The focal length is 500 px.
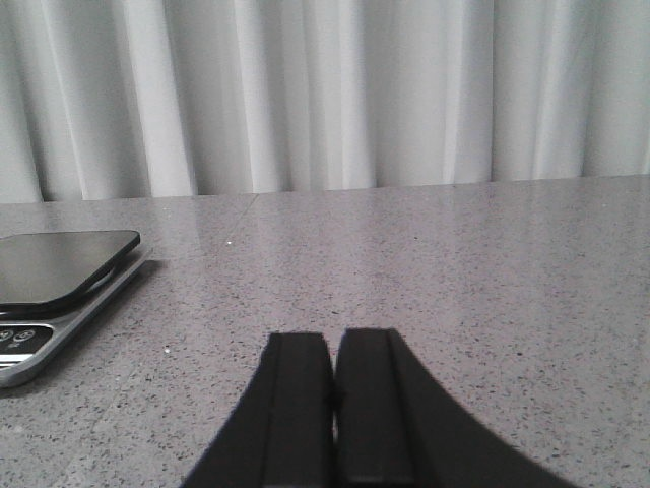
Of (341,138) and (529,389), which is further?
(341,138)

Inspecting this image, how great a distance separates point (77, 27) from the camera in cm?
66.3

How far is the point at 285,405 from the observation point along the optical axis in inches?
3.18

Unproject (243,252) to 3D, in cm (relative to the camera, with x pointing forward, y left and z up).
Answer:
(49.3, 7.8, -2.0)

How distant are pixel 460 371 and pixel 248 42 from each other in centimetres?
51.0

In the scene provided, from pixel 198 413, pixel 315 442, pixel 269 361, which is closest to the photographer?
pixel 315 442

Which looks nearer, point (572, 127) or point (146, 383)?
point (146, 383)

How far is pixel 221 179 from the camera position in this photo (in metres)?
0.740

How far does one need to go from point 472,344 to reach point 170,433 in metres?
0.189

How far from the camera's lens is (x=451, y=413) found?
0.076 metres

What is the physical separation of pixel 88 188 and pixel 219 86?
24.2cm

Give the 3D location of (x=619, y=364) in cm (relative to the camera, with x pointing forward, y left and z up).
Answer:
(29.6, -17.4, -7.7)

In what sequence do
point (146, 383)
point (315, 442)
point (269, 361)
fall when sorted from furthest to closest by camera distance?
point (146, 383), point (269, 361), point (315, 442)

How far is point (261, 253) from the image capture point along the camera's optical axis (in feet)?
1.601

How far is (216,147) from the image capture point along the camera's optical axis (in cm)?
72.8

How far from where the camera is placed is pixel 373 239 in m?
0.508

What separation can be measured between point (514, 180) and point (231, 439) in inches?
27.38

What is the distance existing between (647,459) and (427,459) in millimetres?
223

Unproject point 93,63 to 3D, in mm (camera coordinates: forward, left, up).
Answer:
(687, 311, 230)

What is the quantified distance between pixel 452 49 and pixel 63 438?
1.933 ft

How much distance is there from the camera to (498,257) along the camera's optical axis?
45.0cm

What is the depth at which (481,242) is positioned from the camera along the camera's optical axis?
487 mm

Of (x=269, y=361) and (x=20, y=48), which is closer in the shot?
(x=269, y=361)
